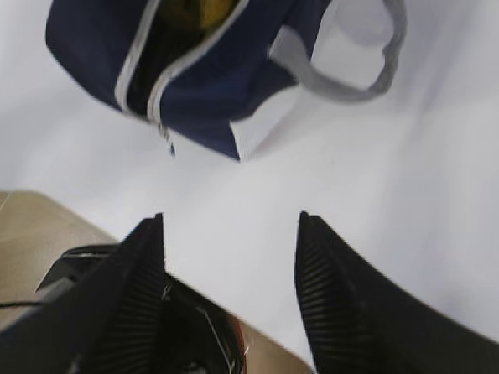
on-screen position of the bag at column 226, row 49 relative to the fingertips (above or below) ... Above.
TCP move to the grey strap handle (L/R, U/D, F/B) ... Right 3.3 cm, up 3.4 cm and forward 12.1 cm.
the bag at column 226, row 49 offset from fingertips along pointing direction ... 12.9 cm.
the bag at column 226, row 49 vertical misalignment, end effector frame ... Up 3.4 cm.
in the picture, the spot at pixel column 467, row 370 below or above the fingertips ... Below.
